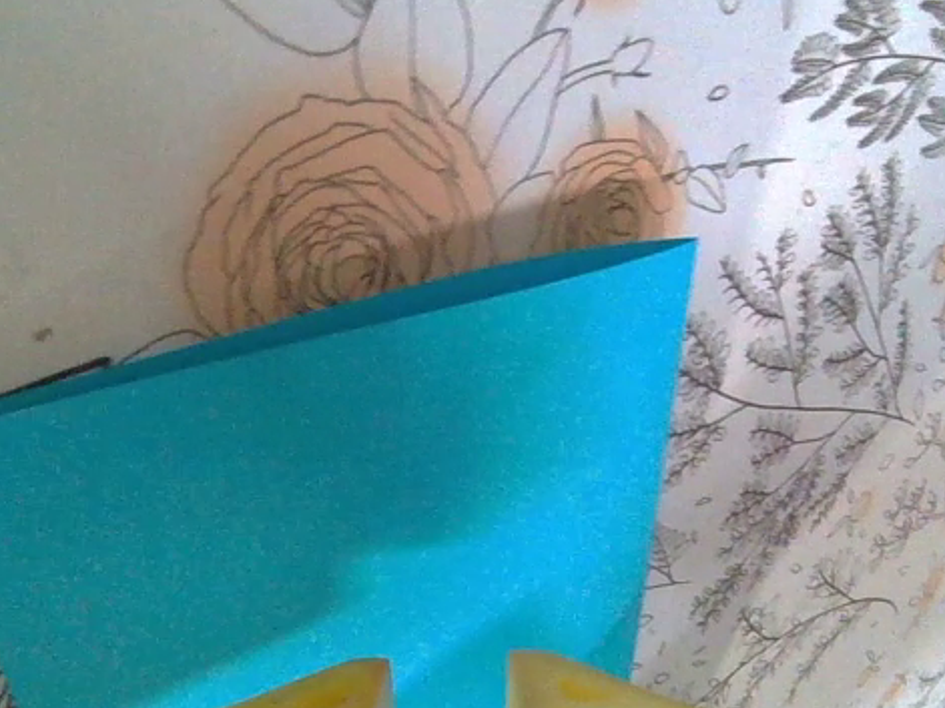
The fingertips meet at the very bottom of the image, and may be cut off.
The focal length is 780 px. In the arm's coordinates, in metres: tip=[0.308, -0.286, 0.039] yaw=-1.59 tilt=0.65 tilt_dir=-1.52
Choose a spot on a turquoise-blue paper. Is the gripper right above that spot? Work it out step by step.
Turquoise-blue paper: pixel (410, 476)
Where the gripper would land: (371, 618)
Error right in the image ≈ 0.006 m
Error up in the image ≈ 0.021 m
Image right, in the arm's axes = (cos(yaw), sin(yaw)) = (cos(-1.59), sin(-1.59)) = (-0.019, -1.000)
Image up, in the arm's axes = (-sin(yaw), cos(yaw)) = (1.000, -0.019)
Move = error right × image right + error up × image up = 0.006 × (-0.019, -1.000) + 0.021 × (1.000, -0.019) = (0.021, -0.006) m
New position = tip + move = (0.308, -0.286) + (0.021, -0.006) = (0.329, -0.292) m
Length of the move = √(0.021² + (-0.006)²) = 0.022 m
Lined up (within 0.02 m)? 0.022 ≥ 0.02, so no
